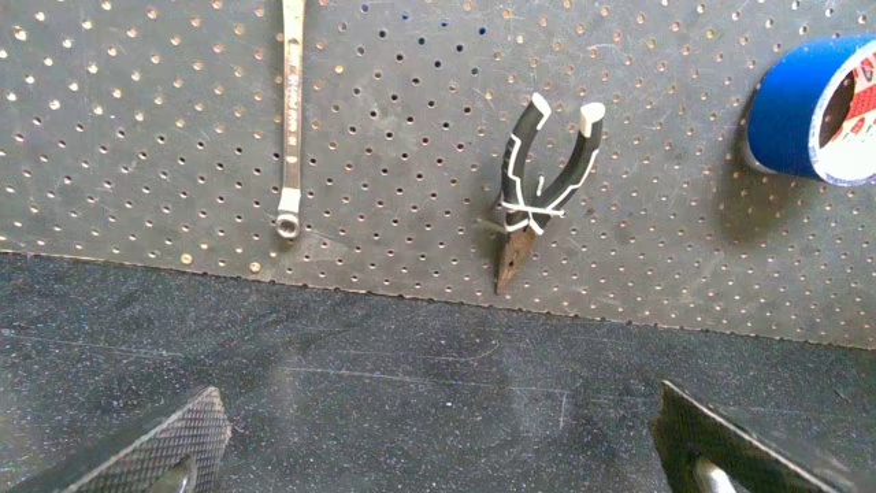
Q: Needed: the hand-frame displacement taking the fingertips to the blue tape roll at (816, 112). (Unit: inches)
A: Measured from the fingertips in the gripper frame, the blue tape roll at (816, 112) lies 9.2 in right, 1.0 in up and 9.3 in forward.
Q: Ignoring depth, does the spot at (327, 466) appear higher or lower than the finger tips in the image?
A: The spot at (327, 466) is lower in the image.
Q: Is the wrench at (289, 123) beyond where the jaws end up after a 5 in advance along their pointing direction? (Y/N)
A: Y
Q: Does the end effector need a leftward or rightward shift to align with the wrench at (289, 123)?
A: Aligning the TCP with the wrench at (289, 123) requires a shift to the left.
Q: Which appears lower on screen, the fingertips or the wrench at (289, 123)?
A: The fingertips are lower in the picture.
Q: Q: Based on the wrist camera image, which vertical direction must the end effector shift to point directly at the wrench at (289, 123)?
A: Aiming the end effector at the wrench at (289, 123) requires, in the camera image, a move up.
